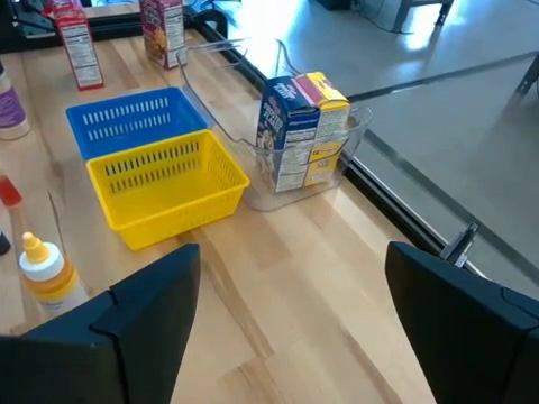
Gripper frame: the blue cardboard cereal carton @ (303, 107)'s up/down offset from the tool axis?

up 0.013 meters

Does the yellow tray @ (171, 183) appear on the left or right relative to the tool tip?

left

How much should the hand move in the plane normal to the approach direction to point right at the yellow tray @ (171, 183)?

left 0.133 meters / down 0.087 meters

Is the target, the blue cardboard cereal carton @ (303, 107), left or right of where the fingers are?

right

